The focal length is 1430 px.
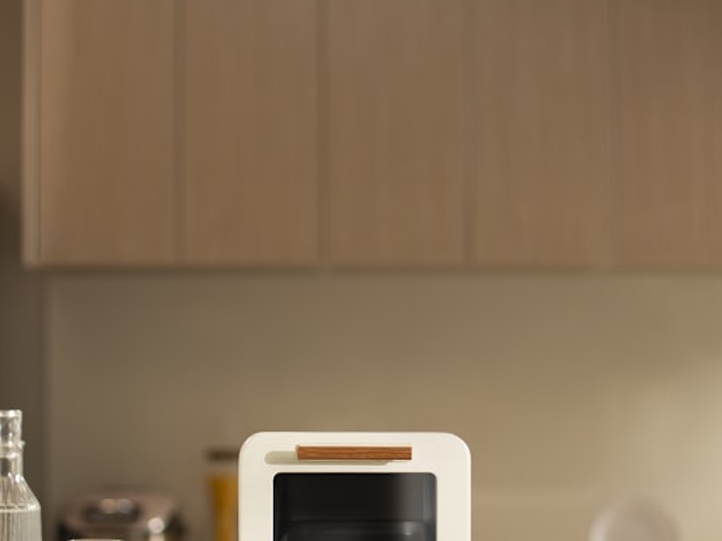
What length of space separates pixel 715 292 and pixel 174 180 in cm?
145

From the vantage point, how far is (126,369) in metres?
3.68

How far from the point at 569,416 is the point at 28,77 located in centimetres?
160

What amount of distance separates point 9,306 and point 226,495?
76 centimetres

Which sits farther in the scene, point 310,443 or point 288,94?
point 288,94

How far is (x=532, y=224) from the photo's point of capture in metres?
3.38

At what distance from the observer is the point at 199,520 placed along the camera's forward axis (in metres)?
3.64

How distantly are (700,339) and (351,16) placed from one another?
1.25 m

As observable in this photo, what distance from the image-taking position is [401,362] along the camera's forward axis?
3713mm

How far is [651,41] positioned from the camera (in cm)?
344

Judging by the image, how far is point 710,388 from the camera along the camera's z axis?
3.74 m

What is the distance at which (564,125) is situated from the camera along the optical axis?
3.41 metres

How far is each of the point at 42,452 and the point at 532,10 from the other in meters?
1.65

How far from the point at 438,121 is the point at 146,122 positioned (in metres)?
0.68

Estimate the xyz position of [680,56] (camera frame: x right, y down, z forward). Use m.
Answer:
(0.76, -0.51, 3.44)

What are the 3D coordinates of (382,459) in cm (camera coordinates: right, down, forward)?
(3, 22, 170)

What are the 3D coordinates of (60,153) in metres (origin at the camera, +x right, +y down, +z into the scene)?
(-0.69, -0.27, 3.33)

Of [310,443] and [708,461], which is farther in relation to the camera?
[708,461]

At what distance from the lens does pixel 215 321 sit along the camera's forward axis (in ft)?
12.2

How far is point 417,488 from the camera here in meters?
1.71
